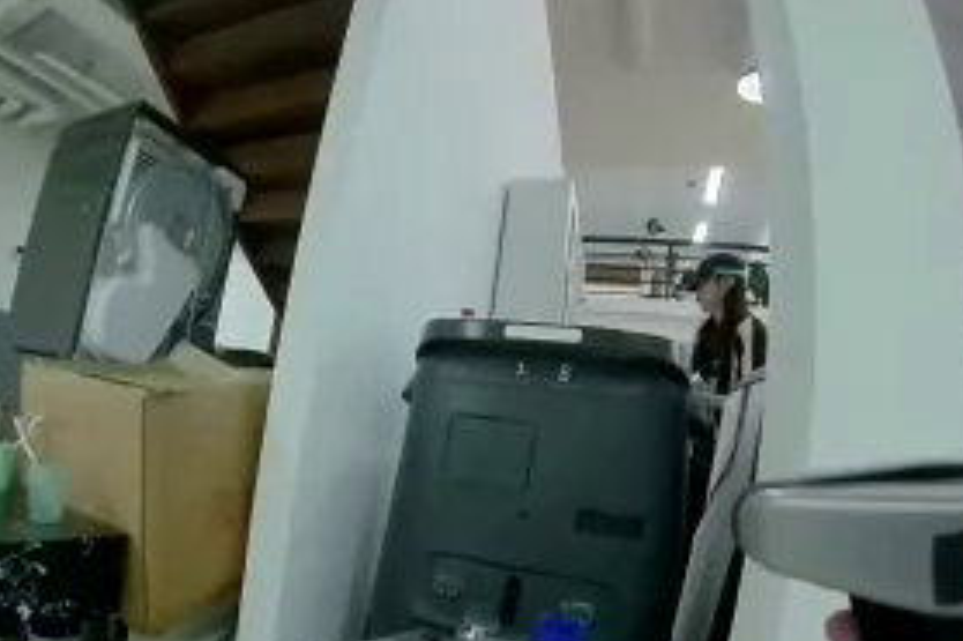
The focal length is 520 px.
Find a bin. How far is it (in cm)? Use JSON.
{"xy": [528, 486], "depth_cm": 87.5}
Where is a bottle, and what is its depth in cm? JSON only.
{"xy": [43, 493], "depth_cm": 78.8}
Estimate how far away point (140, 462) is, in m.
0.81
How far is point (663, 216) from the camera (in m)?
5.69
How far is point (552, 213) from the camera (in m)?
2.00
